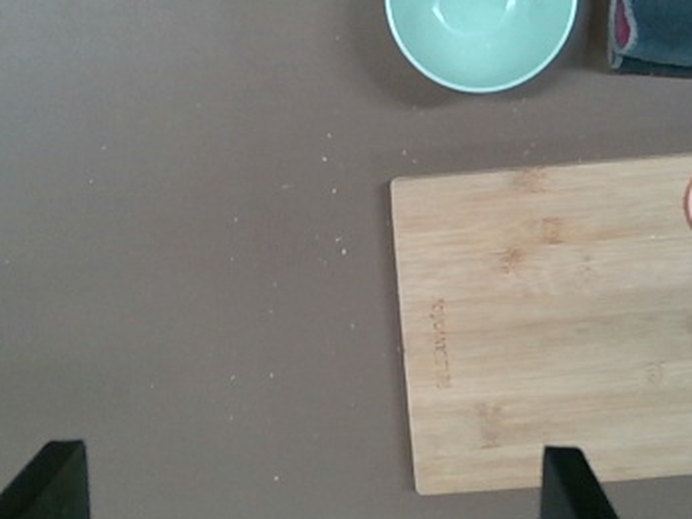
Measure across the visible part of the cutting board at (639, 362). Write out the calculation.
Physical span ≈ 23.6 cm
Edge pixels: (624, 161), (649, 476)
Apparent span = √((649 − 624)² + (476 − 161)²) = 316 px
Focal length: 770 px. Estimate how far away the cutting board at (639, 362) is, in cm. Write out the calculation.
Depth = focal length × physical span / apparent span = 770 × 23.6 / 316 = 57.5 cm
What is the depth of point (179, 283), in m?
0.557
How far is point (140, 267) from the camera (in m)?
0.556
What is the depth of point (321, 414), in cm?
57.1
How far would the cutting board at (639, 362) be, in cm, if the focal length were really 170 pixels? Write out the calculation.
Depth = focal length × physical span / apparent span = 170 × 23.6 / 316 = 12.7 cm
